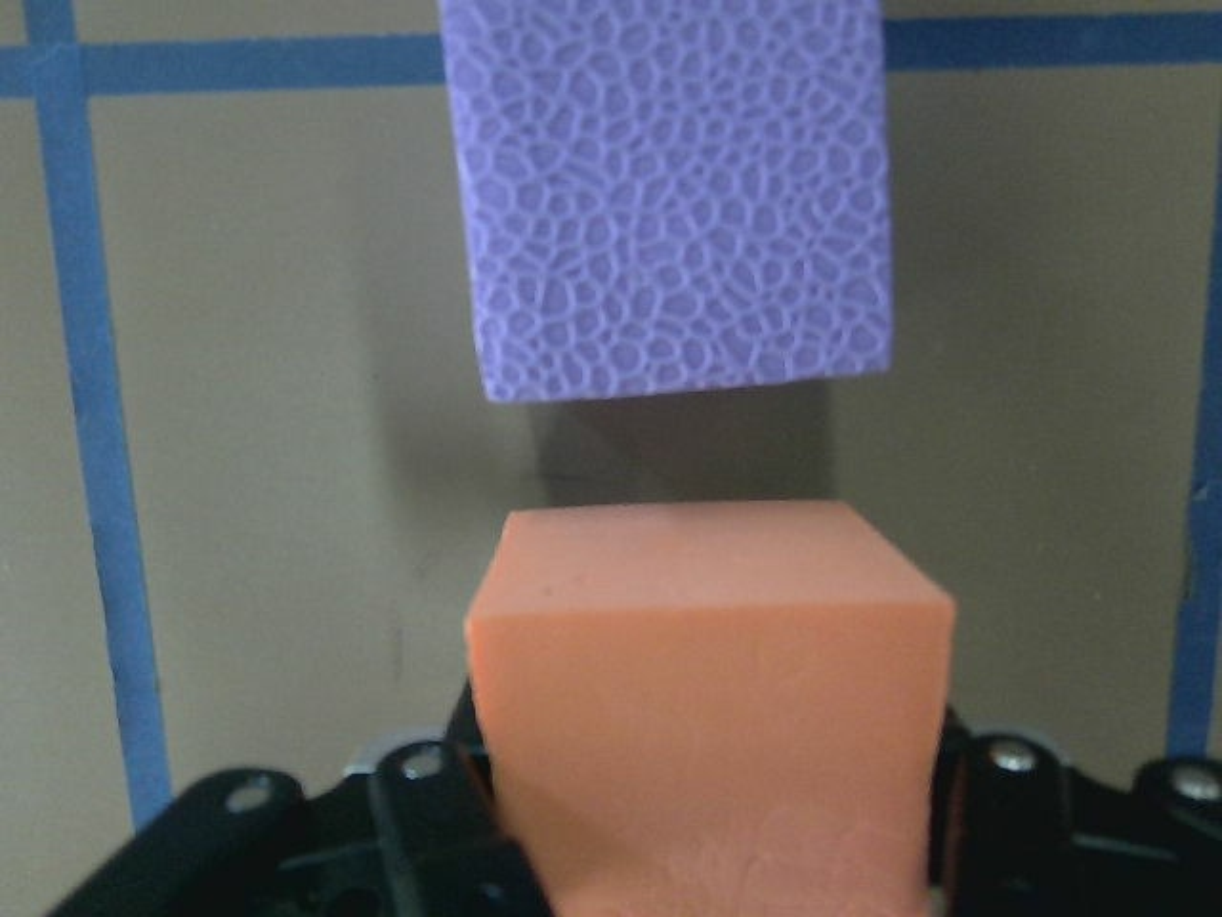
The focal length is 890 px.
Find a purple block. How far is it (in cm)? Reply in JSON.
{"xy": [665, 193], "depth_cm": 12.1}
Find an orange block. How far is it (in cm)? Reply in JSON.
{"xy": [707, 688], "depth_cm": 11.8}
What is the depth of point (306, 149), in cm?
18.0
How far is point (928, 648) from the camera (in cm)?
11.7
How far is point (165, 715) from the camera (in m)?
0.201
